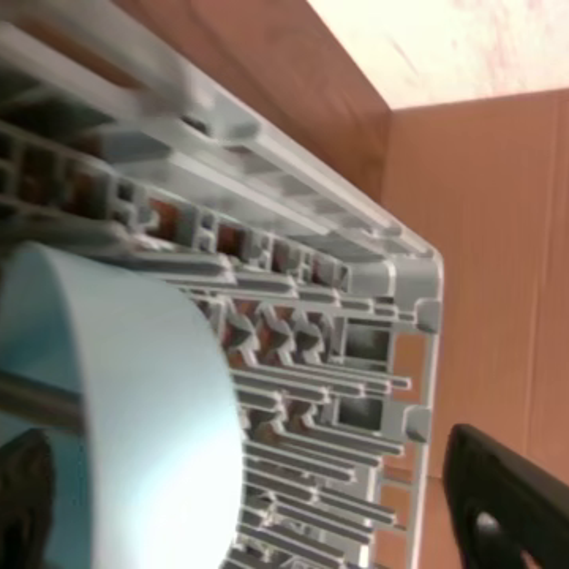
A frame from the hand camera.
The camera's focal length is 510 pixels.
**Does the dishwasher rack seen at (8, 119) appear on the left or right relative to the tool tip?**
left

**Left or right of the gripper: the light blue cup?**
left

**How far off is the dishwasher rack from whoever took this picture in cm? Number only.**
19.4

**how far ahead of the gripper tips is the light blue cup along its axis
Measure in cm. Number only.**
2.9

